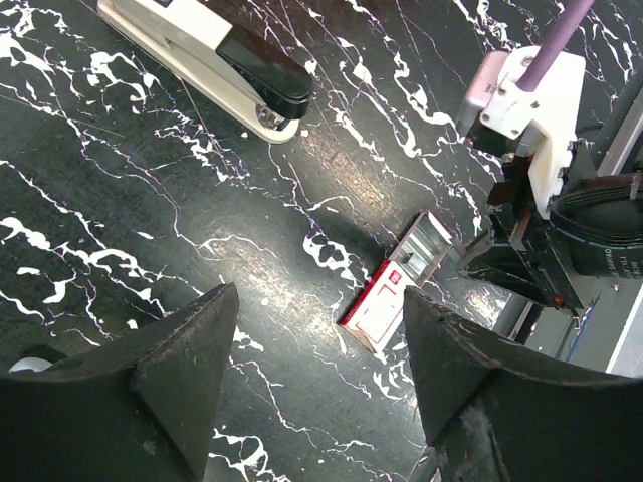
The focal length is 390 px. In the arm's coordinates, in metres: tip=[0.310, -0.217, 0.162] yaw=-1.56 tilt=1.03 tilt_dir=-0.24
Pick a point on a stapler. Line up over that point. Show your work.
Stapler: at (244, 74)
Going straight down, the gripper lands at: (240, 292)
Error right in the picture ≈ -0.014 m
Error up in the picture ≈ 0.135 m
Picture right, in the arm's axes = (cos(yaw), sin(yaw)) = (cos(-1.56), sin(-1.56)) = (0.011, -1.000)
Picture up, in the arm's axes = (-sin(yaw), cos(yaw)) = (1.000, 0.011)
Move = error right × picture right + error up × picture up = -0.014 × (0.011, -1.000) + 0.135 × (1.000, 0.011) = (0.135, 0.015) m
Target = tip + move = (0.310, -0.217) + (0.135, 0.015) = (0.445, -0.202) m
Distance to move = √(0.135² + 0.015²) = 0.136 m
Lined up before moving (within 0.02 m)? 0.136 ≥ 0.02, so no
